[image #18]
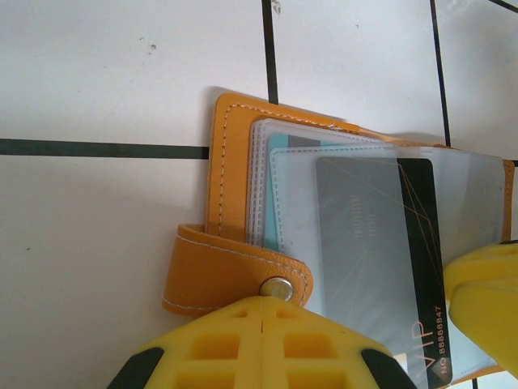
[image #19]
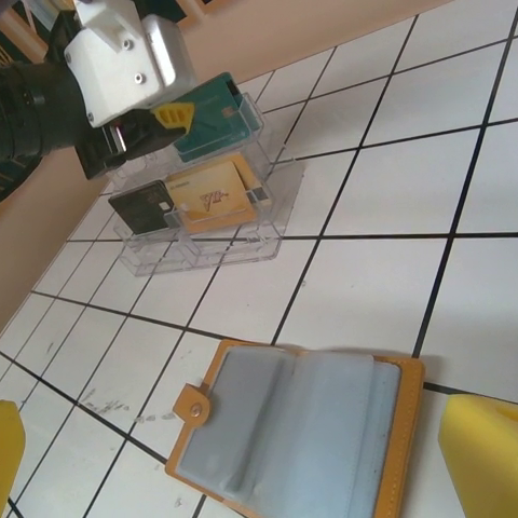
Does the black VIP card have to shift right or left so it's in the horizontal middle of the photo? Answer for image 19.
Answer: right
